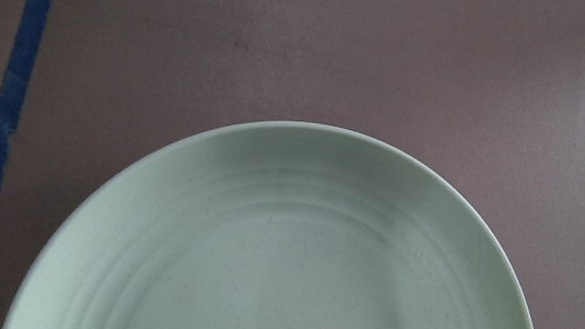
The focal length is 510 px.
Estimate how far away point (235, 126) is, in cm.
21.1
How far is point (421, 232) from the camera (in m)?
0.246
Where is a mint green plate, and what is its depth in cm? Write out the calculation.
Position in the image: (255, 245)
Endpoints: (13, 303), (525, 303)
Span in pixels = 525 - 13 = 512 px
Physical span ~ 21.7 cm
Distance = focal length * physical span / span in pixels = 510 * 21.7 / 512 = 21.6 cm
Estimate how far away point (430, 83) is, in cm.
27.3
